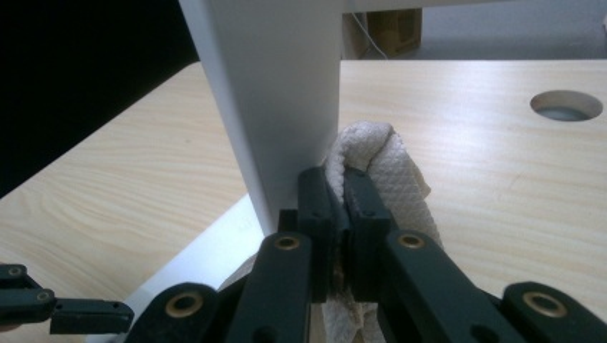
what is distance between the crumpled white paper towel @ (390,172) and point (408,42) 191.4 cm
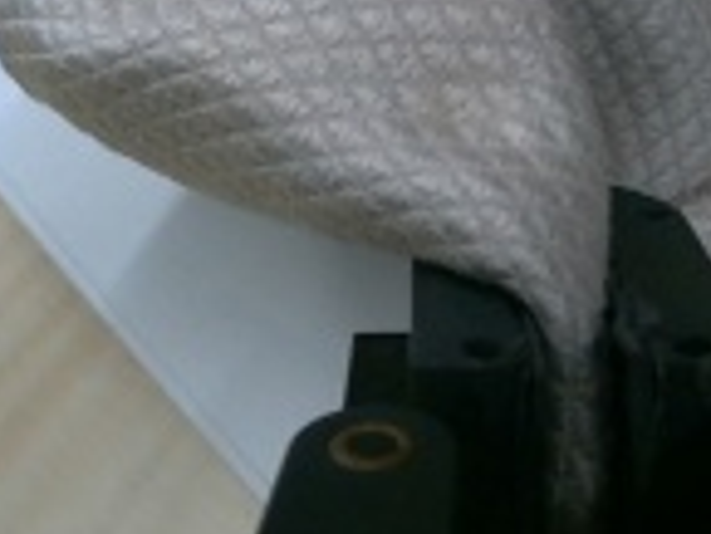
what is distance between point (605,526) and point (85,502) 8.1 cm
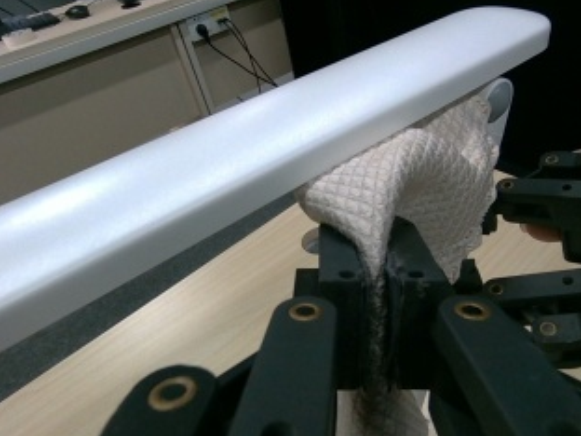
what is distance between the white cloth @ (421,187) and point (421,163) 0.8 cm
